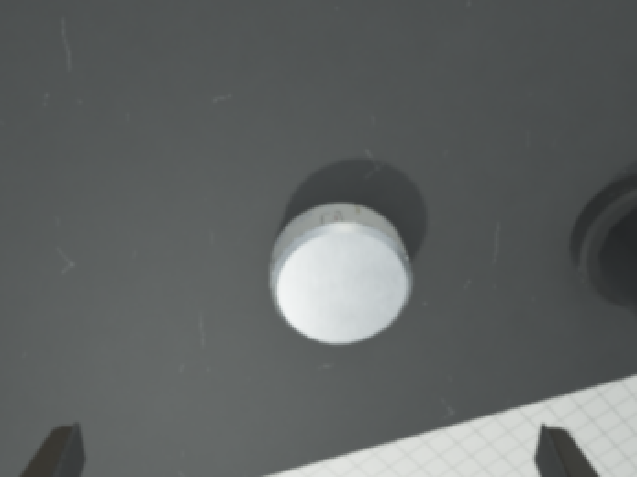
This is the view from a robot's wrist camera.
further back: the spot at pixel column 201, row 4 or the spot at pixel column 487, row 206:
the spot at pixel column 487, row 206
more remote of the spot at pixel column 333, row 72 and the spot at pixel column 89, row 386:
the spot at pixel column 89, row 386
distance from the spot at pixel column 509, row 70 to the spot at pixel column 201, row 4:
17.8 cm
the spot at pixel column 125, row 400 compared to the spot at pixel column 509, row 70, nearer:
the spot at pixel column 509, row 70
the can located at column 340, row 274 distance from lens:
41.8 cm
